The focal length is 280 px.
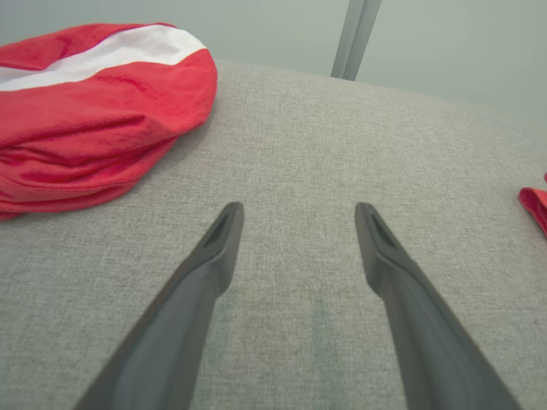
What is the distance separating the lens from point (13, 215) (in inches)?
5.86

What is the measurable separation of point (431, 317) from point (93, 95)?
0.662 feet

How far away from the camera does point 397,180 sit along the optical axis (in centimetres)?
20.9

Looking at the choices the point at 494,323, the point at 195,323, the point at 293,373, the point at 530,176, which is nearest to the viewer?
the point at 195,323

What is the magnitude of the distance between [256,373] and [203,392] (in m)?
0.022

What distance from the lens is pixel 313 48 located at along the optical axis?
2.052ft

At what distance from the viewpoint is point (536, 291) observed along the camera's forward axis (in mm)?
158

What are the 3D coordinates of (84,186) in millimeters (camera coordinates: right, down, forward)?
(-98, -10, 149)

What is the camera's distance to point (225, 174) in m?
0.191

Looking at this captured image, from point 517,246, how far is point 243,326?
19.1 cm

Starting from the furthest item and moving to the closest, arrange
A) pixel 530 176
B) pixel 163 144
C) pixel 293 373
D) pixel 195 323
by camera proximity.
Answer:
pixel 530 176 → pixel 163 144 → pixel 293 373 → pixel 195 323

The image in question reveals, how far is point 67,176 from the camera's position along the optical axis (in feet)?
0.484

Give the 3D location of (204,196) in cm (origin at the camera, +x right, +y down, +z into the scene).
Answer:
(-4.2, -0.6, 17.6)

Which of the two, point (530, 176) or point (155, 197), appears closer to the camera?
point (155, 197)

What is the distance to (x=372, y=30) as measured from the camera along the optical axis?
0.603m

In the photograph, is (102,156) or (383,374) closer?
(383,374)

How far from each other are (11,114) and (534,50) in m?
0.977

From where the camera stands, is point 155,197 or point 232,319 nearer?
point 232,319

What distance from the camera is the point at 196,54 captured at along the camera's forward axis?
23.1 centimetres

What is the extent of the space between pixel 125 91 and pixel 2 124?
0.068 metres

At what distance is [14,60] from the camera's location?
0.178m

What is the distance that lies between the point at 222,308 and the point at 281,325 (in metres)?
0.029

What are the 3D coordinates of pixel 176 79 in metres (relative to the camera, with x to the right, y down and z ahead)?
(-0.071, -0.094, 0.205)
